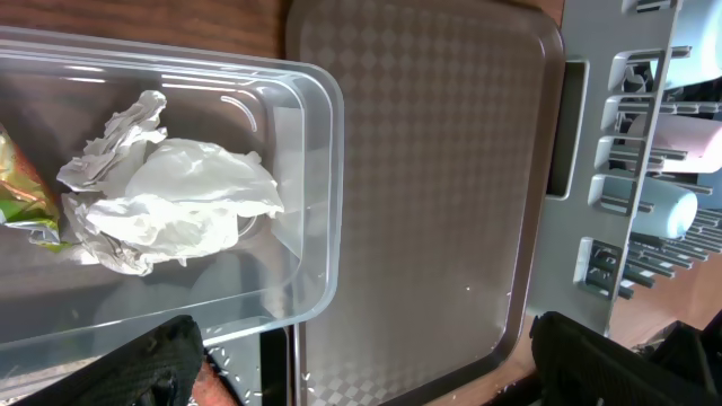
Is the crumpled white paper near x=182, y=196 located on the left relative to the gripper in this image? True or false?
True
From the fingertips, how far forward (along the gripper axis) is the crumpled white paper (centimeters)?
9.8
